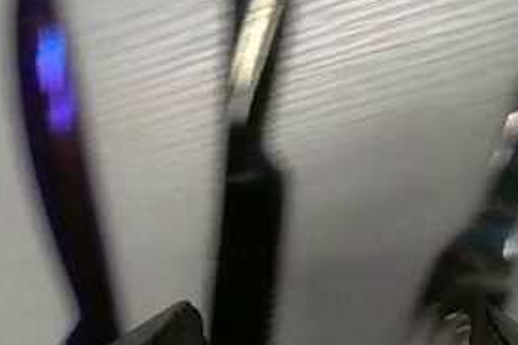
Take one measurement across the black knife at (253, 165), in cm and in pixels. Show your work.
Real size ≈ 1.4 cm
Endpoints: (226, 163), (279, 167)
Apparent size = √((279 - 226)² + (167 - 163)²) = 53 px
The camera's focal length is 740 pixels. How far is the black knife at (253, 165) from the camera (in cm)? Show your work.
Distance from the camera = focal length · real size / apparent size = 740 · 1.4 / 53 = 19.5 cm
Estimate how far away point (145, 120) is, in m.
0.20
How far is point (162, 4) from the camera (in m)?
0.19
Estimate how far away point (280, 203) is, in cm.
20.1
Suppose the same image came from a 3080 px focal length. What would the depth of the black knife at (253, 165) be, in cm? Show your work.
Distance from the camera = focal length · real size / apparent size = 3080 · 1.4 / 53 = 81.4 cm
